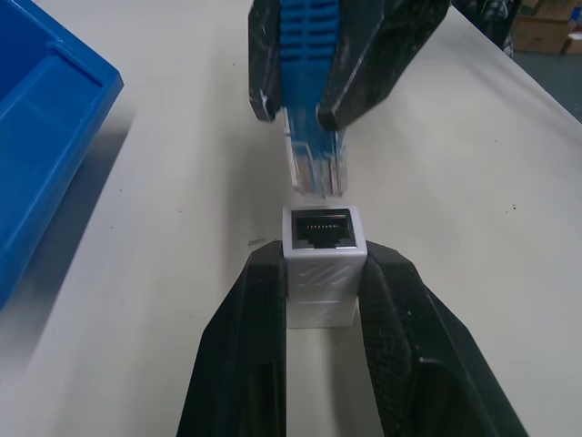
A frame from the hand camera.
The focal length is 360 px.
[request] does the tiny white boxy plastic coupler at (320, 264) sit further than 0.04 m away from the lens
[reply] yep
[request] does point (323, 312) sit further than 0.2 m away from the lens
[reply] nope
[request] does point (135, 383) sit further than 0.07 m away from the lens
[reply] yep
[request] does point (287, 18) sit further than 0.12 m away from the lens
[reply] nope
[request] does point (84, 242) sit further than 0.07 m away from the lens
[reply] yep
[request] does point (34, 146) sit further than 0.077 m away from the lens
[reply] yep
